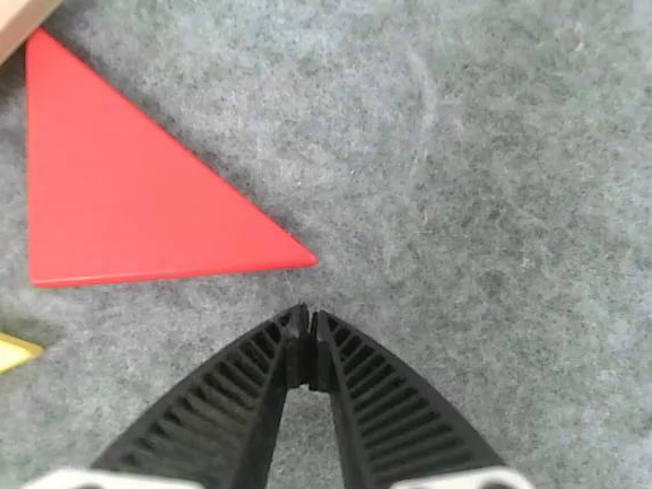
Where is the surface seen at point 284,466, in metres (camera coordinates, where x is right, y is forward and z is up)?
(-0.011, 0.133, -0.057)

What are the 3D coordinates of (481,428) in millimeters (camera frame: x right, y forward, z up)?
(43, 139, -51)

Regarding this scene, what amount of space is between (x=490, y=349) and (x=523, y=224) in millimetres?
37

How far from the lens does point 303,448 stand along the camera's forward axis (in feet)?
0.438

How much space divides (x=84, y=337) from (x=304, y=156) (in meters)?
0.074

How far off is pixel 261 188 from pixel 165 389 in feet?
0.190

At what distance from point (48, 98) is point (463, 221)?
112mm

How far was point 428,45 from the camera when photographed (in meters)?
0.148

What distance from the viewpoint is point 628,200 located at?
149 mm

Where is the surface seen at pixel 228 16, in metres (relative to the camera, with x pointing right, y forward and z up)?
(-0.027, 0.144, 0.064)

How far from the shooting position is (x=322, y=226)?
14.0 cm

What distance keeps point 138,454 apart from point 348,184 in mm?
86

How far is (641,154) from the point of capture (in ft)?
0.495

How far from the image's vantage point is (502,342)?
141 millimetres

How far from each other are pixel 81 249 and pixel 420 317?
0.088 metres

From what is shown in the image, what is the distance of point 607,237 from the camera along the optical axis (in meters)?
0.147

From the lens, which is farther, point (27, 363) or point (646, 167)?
point (646, 167)

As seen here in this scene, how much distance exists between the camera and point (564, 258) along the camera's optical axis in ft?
0.476

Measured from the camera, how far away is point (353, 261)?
0.139 m
